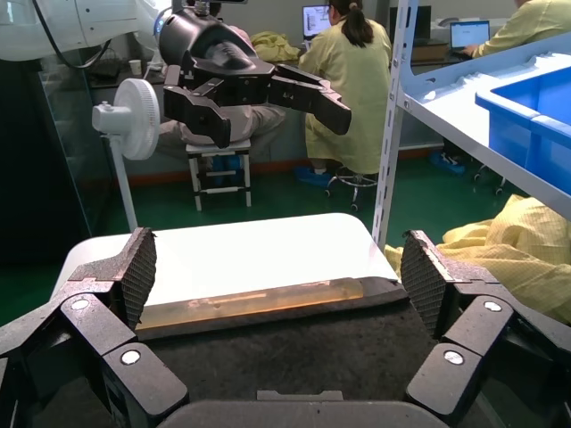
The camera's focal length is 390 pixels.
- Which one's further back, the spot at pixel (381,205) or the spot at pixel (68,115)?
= spot at pixel (68,115)
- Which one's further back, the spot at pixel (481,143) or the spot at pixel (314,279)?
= spot at pixel (314,279)
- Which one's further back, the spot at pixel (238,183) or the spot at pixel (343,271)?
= spot at pixel (238,183)
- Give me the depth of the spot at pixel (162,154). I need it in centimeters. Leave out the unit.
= 263.4
